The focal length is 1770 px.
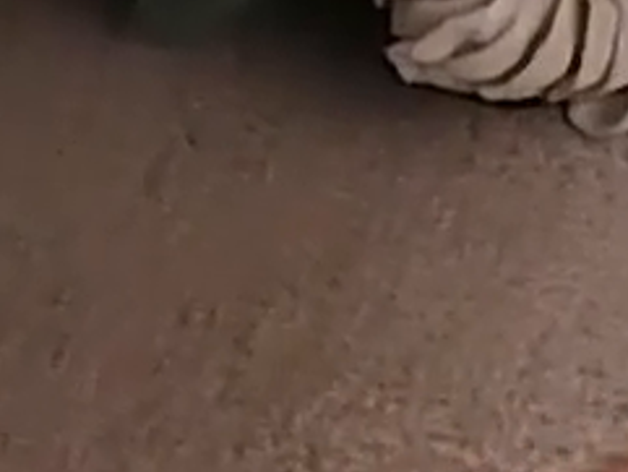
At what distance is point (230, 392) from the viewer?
44.93 inches

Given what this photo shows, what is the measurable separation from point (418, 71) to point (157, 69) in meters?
0.241

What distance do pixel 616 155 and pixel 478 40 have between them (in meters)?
0.163

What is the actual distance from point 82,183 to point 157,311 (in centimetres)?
14.9

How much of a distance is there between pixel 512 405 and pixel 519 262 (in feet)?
0.448

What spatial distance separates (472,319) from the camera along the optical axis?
1188 mm

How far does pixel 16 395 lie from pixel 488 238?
0.337 metres

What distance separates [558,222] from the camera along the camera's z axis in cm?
125.9

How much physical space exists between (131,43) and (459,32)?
31.6cm

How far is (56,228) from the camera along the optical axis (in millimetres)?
1256

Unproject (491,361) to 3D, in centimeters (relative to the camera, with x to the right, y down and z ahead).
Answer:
(11.5, 8.2, 115.5)

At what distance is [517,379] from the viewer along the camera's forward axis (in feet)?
3.753

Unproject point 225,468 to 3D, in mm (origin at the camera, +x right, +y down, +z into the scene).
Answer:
(-52, 139, 1094)

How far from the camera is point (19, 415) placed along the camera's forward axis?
44.24 inches

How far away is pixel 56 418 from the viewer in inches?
44.20

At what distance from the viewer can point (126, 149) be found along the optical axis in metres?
1.331

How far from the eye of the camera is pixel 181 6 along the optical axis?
1445mm

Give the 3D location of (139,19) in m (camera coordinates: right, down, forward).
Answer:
(-0.139, -0.174, 1.444)
